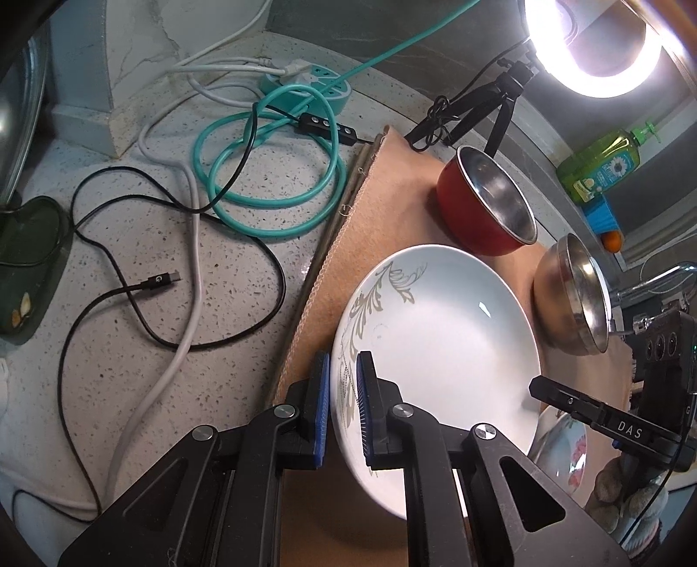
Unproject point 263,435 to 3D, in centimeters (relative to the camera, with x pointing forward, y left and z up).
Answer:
(6.7, 2.3, -4.2)

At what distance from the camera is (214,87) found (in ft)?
0.768

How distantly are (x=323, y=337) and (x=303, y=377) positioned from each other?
26 mm

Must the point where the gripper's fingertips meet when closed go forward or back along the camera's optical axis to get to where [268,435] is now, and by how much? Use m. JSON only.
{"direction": "back", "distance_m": 0.064}

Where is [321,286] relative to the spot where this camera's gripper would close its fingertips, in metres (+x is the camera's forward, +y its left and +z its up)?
(0.027, 0.013, 0.036)

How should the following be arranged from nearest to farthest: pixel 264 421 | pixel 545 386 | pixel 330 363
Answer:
pixel 264 421 < pixel 330 363 < pixel 545 386

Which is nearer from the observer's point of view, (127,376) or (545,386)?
(127,376)

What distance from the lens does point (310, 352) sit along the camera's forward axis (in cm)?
14.3

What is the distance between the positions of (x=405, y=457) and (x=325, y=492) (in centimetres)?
9.4

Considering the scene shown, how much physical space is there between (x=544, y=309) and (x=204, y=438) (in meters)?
0.302

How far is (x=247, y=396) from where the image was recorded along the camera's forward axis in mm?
157

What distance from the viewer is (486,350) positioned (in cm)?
19.1

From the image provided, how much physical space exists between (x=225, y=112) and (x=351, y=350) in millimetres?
282

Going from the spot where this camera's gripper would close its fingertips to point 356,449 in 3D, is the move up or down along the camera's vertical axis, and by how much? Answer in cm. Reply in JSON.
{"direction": "down", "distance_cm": 4.0}

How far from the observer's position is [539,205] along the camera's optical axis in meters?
0.396

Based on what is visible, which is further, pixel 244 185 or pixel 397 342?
pixel 244 185

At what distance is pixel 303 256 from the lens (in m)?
0.206

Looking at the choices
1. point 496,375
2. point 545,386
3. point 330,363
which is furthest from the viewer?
point 496,375

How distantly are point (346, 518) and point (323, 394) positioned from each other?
109 millimetres

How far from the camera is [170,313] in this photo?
154mm

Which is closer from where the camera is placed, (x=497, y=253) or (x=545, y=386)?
(x=545, y=386)

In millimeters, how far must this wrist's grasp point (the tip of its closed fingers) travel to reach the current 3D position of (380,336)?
35

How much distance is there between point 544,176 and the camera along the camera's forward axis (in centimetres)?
35.3

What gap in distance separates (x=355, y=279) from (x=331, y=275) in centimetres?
1.8

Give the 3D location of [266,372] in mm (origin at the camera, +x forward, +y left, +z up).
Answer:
(167, 51, -55)

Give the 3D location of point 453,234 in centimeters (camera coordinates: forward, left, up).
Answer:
(23.0, -10.2, 5.0)

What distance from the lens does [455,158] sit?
18.9 cm
